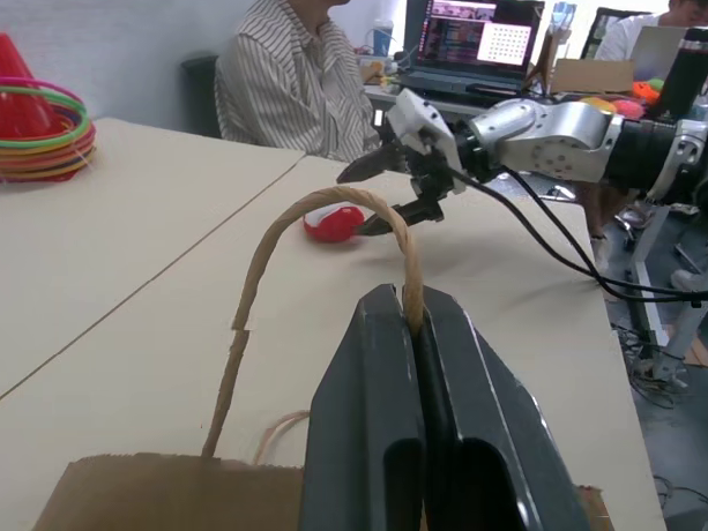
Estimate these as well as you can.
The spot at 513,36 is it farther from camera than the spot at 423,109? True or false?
true

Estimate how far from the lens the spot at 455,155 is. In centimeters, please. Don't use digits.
forty-one centimetres

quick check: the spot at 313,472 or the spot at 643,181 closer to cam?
the spot at 313,472

